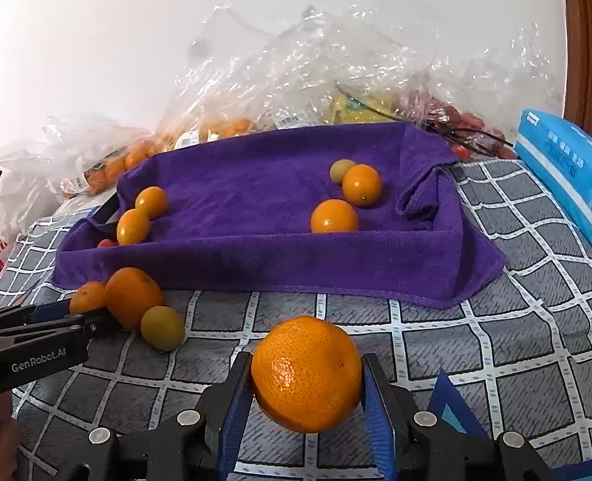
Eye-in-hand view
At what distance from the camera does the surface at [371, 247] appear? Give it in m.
0.159 metres

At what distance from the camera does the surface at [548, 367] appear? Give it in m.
0.099 metres

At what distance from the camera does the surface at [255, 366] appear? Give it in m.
0.099 metres

